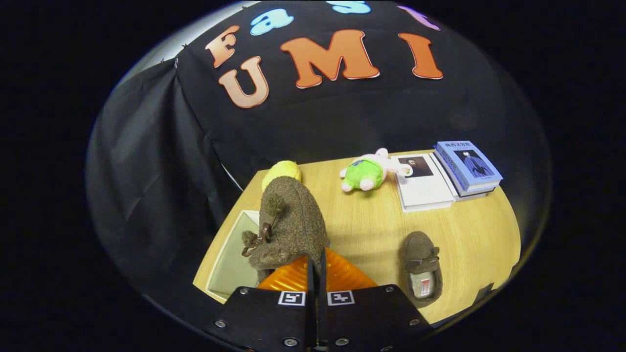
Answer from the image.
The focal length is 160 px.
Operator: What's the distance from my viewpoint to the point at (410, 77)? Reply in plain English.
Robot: Along the camera's viewing axis, the point at (410, 77) is 17.4 inches out.
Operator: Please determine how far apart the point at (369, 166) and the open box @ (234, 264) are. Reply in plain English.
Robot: The segment joining the point at (369, 166) and the open box @ (234, 264) has a length of 18.8 inches.
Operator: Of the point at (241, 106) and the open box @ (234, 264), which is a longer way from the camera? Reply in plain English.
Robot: Comparing the open box @ (234, 264) and the point at (241, 106), the more distant object is the point at (241, 106).
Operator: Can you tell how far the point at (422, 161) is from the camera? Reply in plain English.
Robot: Measured from the camera, the point at (422, 161) is 19.9 inches away.
